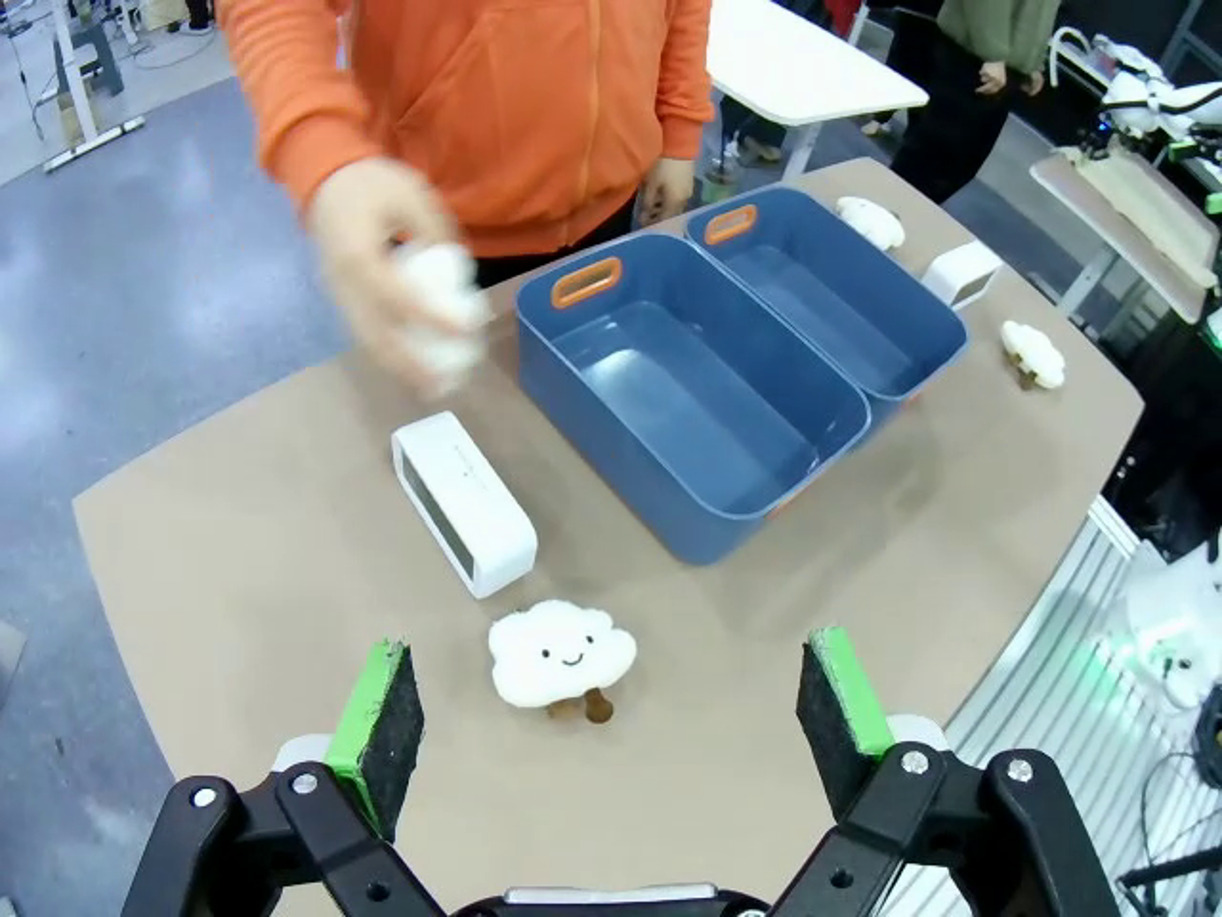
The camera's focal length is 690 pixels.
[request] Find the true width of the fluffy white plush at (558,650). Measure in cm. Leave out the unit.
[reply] 9.5
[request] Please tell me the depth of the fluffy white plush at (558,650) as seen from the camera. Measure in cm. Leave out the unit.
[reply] 45.1
